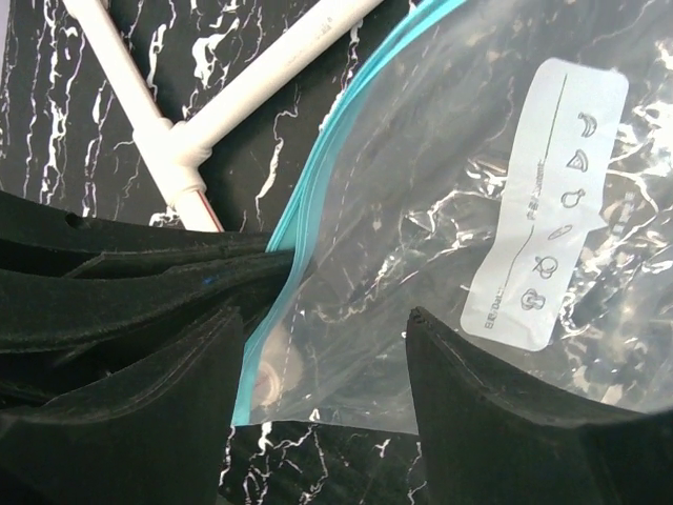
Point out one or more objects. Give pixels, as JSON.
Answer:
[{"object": "bag", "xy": [513, 158]}]

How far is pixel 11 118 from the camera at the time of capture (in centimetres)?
47.1

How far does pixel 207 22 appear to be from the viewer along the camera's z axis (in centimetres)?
35.8

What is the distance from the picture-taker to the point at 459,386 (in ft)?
0.294

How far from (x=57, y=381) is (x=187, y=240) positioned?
56 millimetres

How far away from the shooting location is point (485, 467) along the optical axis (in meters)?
0.075

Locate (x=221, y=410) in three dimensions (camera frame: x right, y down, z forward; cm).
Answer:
(-3.0, 4.1, 11.7)

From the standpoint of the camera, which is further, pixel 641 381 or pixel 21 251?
pixel 641 381

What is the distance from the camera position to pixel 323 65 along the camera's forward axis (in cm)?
32.3

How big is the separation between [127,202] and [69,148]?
92 millimetres

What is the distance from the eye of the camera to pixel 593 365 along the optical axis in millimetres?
273

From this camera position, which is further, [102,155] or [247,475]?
[102,155]

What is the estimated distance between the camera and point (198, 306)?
0.453ft

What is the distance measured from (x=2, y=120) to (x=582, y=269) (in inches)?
22.23

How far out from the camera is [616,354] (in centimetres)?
26.7

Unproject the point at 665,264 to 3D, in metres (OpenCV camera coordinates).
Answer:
(0.182, 0.007, 0.253)

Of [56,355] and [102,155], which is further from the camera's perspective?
[102,155]

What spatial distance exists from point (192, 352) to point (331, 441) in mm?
282
